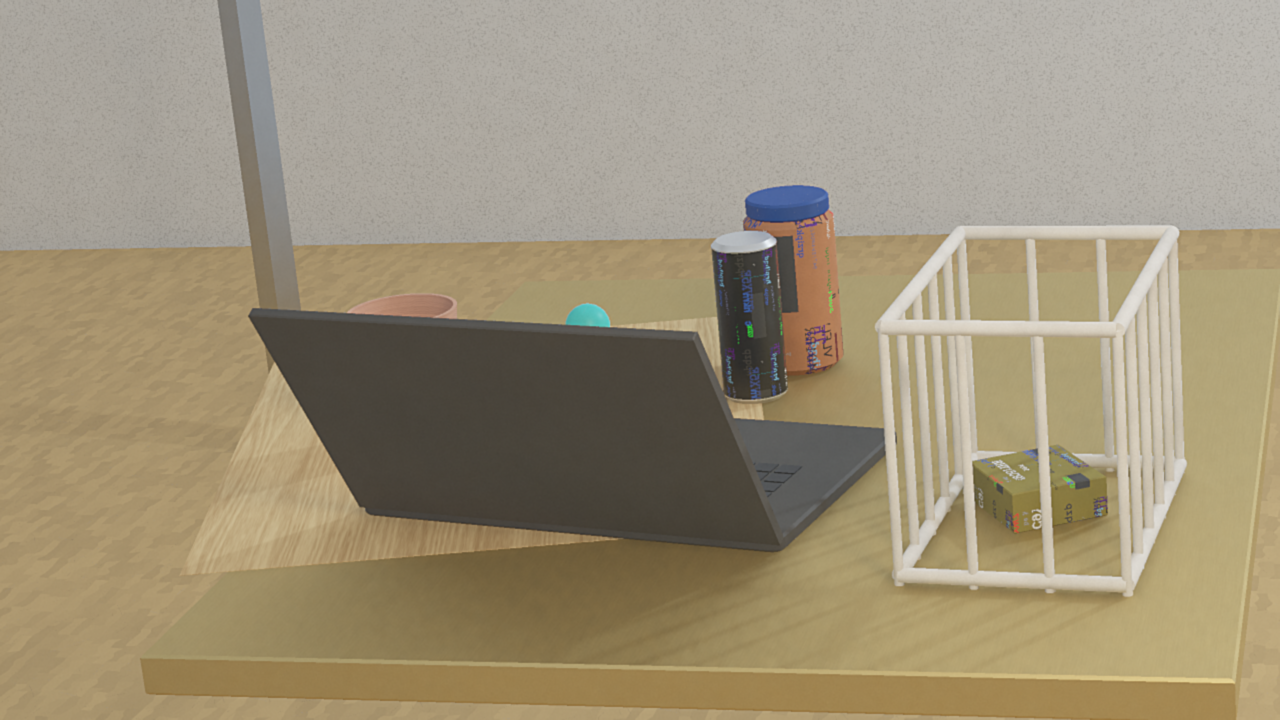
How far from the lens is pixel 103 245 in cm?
583.4

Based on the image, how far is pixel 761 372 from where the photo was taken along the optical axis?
219.6 centimetres

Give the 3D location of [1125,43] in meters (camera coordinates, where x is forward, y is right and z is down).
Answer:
(5.114, 0.917, -0.598)

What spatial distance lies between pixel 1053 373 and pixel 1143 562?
43.9 cm

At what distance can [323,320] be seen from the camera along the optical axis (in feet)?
6.12

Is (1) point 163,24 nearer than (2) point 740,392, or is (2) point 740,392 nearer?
(2) point 740,392

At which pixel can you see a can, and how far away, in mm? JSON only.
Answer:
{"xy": [749, 317], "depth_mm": 2182}

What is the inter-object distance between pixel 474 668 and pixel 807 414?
0.51 meters

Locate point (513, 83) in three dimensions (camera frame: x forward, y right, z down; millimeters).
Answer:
(5467, -255, -558)

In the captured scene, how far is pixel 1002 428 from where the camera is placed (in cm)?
209.8

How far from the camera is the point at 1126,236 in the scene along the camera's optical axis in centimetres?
192.5

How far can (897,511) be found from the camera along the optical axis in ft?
5.90

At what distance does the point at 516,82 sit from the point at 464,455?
3588mm

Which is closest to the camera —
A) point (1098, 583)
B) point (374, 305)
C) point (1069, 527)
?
point (1098, 583)

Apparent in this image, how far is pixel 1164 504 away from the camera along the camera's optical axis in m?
1.88

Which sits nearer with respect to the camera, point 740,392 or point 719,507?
point 719,507

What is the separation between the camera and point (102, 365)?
498.3cm

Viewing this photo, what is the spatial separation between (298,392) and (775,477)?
0.35 m

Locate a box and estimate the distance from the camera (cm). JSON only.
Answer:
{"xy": [1019, 489], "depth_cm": 188.4}
